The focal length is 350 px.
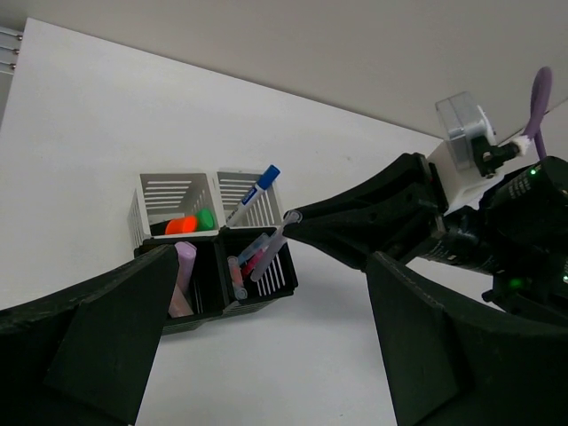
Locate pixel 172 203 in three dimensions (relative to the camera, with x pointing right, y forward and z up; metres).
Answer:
(-0.145, 0.453, 0.016)

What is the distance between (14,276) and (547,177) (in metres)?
0.495

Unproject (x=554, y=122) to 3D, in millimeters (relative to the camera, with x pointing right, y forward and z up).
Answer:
(713, 910, 249)

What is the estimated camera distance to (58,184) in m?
0.427

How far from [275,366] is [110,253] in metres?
0.253

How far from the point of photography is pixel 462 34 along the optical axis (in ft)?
2.154

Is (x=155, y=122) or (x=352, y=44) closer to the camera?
(x=155, y=122)

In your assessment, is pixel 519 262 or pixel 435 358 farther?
pixel 519 262

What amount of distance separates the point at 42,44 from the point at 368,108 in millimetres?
635

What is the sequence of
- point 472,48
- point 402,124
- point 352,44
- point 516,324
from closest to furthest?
point 516,324 → point 352,44 → point 472,48 → point 402,124

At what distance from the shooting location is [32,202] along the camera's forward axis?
0.404 meters

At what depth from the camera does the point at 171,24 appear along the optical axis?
55.6cm

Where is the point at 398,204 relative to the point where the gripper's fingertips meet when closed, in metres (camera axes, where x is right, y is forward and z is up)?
(0.094, 0.117, 0.026)

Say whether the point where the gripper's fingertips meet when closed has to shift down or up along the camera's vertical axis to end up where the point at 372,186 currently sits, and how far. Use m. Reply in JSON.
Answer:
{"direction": "up", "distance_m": 0.041}

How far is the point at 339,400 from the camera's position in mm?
477

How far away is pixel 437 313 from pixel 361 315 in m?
0.508

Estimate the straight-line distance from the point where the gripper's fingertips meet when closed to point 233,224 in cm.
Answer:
32.5

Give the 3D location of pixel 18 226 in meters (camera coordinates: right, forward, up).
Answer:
(-0.298, 0.386, -0.012)

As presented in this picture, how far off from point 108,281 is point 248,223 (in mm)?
409

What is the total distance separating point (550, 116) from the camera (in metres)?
0.917

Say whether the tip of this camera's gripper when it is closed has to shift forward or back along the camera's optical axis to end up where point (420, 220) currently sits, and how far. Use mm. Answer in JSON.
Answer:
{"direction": "forward", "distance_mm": 115}

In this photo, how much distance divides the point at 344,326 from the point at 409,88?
0.546 metres

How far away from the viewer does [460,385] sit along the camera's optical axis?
70mm

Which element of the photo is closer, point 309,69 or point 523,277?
point 523,277

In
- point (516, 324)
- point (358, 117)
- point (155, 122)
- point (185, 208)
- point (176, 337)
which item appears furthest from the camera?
point (358, 117)

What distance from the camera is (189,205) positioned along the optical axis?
0.465 metres

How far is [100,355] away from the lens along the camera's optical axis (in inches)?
3.55
